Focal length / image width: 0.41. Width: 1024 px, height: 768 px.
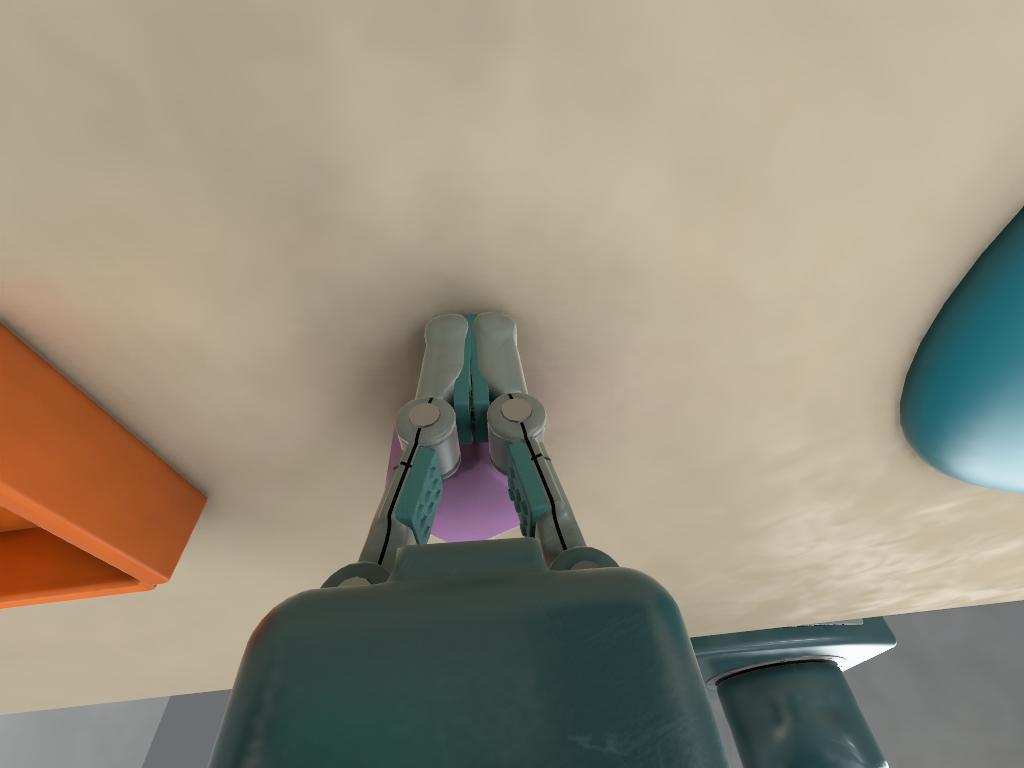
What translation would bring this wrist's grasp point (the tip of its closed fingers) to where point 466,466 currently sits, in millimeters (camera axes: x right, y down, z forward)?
(-1, 28, -7)

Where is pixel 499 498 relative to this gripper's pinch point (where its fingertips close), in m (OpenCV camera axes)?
(0.007, 0.039, 0.003)

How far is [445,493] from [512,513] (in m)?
0.022

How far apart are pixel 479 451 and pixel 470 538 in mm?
40

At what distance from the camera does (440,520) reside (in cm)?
12.9

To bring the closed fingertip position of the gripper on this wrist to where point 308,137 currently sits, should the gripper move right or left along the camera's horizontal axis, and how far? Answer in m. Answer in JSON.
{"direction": "left", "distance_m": 0.030}

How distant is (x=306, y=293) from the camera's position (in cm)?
11.4

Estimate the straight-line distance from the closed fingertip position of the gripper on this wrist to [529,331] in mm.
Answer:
20

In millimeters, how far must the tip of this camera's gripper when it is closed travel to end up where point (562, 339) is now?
29

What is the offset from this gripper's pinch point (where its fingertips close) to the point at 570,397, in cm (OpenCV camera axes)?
(3.0, 1.1, 2.9)

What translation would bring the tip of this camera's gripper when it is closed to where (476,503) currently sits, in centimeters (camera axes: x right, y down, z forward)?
(0.1, 4.0, 0.4)

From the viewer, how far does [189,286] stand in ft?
0.363

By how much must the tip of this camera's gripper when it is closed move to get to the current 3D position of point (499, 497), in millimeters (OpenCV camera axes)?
(7, 38, 3)

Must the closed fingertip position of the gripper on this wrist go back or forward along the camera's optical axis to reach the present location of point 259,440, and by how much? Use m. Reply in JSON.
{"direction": "forward", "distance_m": 0.034}

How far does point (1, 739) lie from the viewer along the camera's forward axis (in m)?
1.122

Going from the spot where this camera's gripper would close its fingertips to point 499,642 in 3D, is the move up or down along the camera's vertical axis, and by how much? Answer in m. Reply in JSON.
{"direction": "down", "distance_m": 0.037}

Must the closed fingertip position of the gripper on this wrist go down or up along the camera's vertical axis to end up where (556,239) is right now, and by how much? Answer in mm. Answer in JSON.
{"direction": "up", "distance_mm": 29}

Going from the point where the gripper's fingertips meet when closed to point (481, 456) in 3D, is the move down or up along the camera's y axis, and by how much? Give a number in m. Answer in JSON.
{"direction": "down", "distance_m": 0.025}

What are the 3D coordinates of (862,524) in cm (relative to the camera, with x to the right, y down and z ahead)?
(18.6, 7.4, 23.4)

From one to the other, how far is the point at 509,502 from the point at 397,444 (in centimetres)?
4.0
